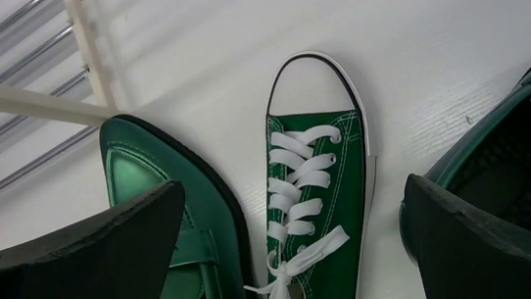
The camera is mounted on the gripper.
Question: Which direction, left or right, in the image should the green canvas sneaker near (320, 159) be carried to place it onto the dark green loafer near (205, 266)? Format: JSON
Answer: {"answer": "left"}

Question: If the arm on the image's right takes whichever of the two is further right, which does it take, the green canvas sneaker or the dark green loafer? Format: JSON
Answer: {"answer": "the green canvas sneaker"}

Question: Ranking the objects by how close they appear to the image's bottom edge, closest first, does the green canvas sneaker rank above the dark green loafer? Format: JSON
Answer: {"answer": "no"}

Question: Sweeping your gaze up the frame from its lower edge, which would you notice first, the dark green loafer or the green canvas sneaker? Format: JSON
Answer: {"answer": "the dark green loafer"}

